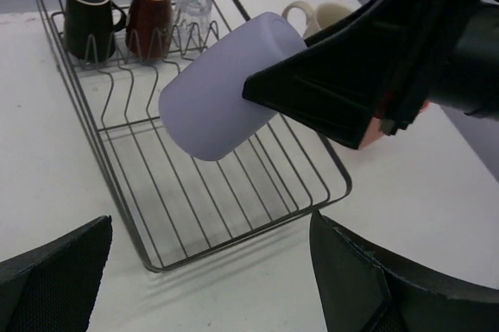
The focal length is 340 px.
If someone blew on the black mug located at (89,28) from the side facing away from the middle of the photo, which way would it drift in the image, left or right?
Right
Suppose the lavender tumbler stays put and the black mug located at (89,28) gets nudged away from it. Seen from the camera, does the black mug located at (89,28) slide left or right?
Left
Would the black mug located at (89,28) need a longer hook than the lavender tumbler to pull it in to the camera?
Yes
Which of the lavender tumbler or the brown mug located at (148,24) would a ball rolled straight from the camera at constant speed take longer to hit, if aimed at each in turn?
The brown mug
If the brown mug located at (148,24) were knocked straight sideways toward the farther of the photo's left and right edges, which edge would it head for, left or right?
Right
